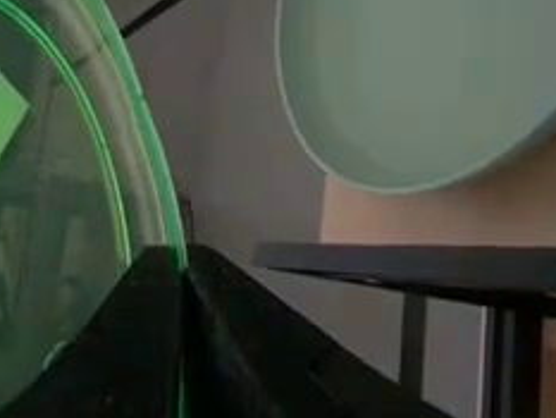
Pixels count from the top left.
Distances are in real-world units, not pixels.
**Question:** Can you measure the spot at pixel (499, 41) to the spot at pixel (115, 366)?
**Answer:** 0.242m

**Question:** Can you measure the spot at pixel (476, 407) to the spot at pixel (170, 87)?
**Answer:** 2.929m

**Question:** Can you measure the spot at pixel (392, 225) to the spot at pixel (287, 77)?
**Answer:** 0.084m

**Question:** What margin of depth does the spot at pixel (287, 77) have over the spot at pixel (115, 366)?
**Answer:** 0.293m

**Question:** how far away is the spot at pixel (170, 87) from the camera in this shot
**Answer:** 3.274m

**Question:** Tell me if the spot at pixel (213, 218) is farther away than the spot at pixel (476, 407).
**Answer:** yes

